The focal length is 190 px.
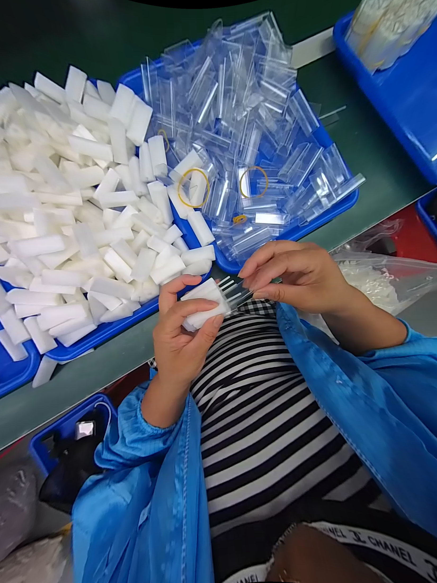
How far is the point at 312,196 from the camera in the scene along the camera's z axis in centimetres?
29.1

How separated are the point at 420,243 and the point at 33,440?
1.331 meters

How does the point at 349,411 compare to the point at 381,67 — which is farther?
the point at 381,67

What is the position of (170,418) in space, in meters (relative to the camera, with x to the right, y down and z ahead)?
(-0.069, 0.180, 0.270)

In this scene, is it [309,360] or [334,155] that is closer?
[309,360]

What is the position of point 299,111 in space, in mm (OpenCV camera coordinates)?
(118, -261, 274)

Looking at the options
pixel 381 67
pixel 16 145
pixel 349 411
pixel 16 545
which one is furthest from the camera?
pixel 16 545

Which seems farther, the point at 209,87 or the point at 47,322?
the point at 209,87

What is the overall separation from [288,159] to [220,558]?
0.446 meters

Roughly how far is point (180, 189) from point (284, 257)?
170 mm

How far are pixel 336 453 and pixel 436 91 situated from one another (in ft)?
2.457

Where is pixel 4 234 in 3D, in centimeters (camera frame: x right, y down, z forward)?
(-22.9, -6.1, 20.3)

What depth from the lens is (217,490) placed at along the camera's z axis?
17.1cm

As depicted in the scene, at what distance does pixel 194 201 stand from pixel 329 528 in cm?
33.2

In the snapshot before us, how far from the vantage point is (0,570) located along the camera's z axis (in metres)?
0.720

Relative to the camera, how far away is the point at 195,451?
19.8 centimetres

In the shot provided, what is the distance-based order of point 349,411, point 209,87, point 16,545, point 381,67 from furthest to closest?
point 16,545 > point 381,67 > point 209,87 > point 349,411

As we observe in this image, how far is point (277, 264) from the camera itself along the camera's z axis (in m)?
0.182

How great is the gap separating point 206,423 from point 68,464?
0.559 metres

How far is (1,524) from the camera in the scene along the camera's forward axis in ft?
2.304

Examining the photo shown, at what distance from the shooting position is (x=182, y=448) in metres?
0.204

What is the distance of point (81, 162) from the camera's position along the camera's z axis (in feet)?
0.839

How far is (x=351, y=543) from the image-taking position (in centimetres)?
12.5
